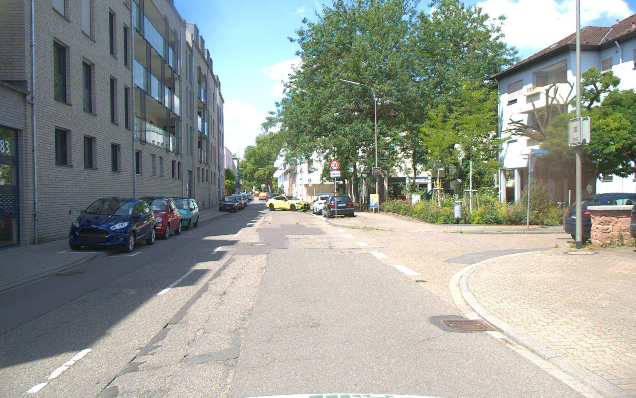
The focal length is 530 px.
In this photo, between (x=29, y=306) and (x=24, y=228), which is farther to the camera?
(x=24, y=228)

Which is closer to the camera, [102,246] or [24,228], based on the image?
[102,246]

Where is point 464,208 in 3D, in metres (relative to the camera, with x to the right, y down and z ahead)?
(6.26, 0.53, 23.71)

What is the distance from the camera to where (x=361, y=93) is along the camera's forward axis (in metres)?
46.2

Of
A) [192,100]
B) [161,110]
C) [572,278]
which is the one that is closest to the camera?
[572,278]

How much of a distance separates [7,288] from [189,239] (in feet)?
33.3

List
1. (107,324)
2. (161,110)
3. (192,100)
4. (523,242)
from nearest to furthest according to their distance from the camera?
(107,324) < (523,242) < (161,110) < (192,100)

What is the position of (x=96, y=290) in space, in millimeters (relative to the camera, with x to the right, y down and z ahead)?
(-3873, 1544, 9138)

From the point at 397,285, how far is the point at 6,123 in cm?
1222

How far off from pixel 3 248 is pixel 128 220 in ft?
11.7

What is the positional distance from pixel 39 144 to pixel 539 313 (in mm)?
15587

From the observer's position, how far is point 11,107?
50.2 ft

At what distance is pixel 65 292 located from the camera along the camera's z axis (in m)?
8.98

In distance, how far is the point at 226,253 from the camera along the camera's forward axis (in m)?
14.4

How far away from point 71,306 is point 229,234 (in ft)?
44.8

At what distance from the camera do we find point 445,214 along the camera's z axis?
2477 cm

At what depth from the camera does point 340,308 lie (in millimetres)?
7208

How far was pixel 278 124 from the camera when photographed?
167 feet

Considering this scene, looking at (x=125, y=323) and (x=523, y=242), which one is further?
(x=523, y=242)

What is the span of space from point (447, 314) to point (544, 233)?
568 inches

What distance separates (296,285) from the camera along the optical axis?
9127mm

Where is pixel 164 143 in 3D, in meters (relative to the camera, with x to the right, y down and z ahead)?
(-10.43, -3.26, 35.06)

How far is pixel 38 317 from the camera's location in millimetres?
7070
